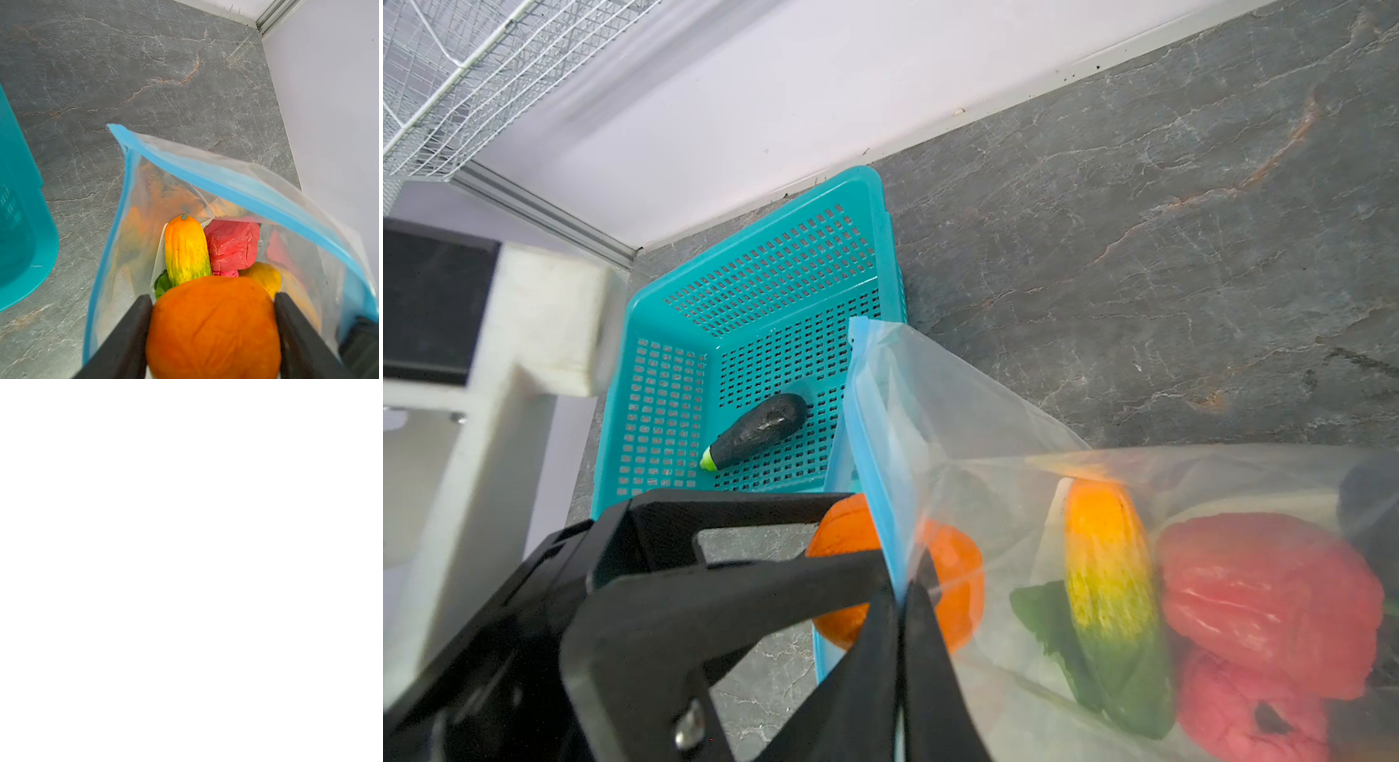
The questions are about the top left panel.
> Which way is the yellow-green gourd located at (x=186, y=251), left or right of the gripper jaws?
left
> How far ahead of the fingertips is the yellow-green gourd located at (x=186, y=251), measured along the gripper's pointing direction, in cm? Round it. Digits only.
10
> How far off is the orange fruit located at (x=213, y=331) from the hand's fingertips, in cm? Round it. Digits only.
2
